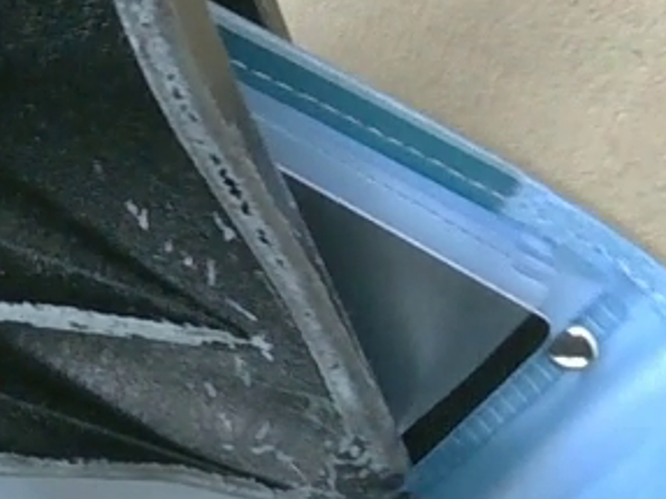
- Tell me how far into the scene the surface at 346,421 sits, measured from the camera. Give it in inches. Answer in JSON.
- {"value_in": 4.7}
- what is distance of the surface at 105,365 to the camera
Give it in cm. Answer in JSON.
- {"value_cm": 11.2}
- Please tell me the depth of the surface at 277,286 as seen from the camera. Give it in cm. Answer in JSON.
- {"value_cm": 10.5}
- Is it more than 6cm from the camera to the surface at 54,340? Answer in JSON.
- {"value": true}
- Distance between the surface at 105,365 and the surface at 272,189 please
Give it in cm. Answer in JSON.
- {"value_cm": 3.1}
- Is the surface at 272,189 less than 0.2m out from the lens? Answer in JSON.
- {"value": true}
